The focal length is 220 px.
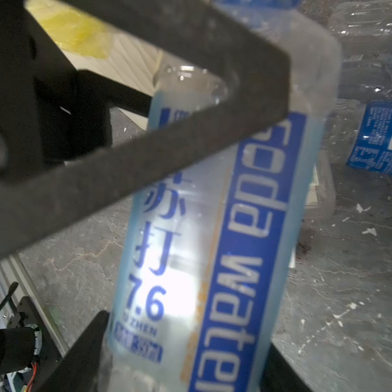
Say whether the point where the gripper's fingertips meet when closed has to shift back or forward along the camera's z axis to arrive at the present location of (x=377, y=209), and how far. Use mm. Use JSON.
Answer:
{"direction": "forward", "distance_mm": 157}

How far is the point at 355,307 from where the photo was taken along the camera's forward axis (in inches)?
9.07

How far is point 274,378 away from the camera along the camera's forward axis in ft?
0.21

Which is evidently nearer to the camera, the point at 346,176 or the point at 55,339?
the point at 346,176

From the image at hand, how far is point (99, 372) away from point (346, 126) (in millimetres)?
269

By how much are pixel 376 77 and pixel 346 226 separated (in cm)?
14.8

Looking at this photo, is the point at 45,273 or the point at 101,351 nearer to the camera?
the point at 101,351

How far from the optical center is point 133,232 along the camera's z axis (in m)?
0.06

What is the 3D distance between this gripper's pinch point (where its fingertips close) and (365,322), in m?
0.22

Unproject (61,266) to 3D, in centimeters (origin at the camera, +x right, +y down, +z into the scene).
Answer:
(-27.7, 13.6, 42.3)

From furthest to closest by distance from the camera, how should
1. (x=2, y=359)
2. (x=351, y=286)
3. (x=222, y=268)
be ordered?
(x=2, y=359)
(x=351, y=286)
(x=222, y=268)

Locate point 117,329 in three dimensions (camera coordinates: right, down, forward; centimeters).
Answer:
(-2.3, 3.6, 6.1)

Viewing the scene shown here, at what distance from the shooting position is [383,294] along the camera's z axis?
226 mm

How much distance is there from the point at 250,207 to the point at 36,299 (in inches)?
20.99

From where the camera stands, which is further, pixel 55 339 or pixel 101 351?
pixel 55 339

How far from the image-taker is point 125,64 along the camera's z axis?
0.930ft

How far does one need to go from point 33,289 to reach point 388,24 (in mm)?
679

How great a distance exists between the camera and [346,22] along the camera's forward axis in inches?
10.83

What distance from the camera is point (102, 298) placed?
35.3 centimetres

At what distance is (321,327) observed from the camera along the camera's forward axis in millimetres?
234

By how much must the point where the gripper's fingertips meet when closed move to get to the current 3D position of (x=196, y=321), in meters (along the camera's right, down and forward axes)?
(0.011, -0.020, -0.037)

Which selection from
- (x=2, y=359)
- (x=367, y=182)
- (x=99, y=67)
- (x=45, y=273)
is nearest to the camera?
(x=367, y=182)

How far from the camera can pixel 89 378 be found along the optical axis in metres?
0.06

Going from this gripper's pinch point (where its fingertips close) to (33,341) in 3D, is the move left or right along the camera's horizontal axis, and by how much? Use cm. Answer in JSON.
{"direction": "left", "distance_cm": 27.7}

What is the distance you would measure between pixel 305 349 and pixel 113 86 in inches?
11.00

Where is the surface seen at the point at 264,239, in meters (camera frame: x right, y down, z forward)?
(0.017, 0.011, 0.059)
